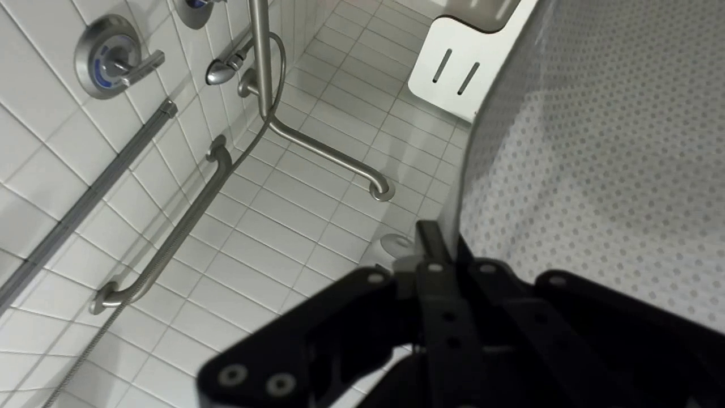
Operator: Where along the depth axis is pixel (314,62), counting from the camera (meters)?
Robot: 1.45
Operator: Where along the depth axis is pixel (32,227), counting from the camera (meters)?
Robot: 0.63
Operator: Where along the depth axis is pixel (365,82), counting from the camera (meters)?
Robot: 1.46
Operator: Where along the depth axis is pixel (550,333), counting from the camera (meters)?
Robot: 0.09
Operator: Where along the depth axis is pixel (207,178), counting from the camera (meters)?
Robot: 1.14
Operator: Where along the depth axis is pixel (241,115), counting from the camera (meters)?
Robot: 1.15
